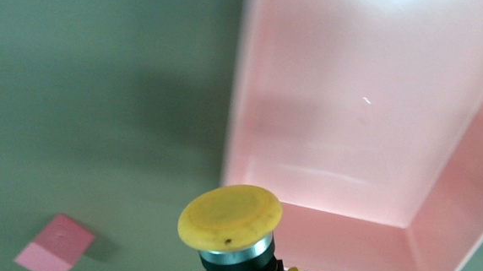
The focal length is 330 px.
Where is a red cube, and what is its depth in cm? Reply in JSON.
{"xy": [55, 245], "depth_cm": 43.9}
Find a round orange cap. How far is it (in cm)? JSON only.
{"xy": [230, 215], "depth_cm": 12.0}
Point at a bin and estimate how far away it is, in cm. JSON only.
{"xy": [380, 142], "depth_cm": 36.0}
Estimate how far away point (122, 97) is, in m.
0.36
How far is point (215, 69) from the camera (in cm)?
33.6
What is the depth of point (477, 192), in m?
0.31
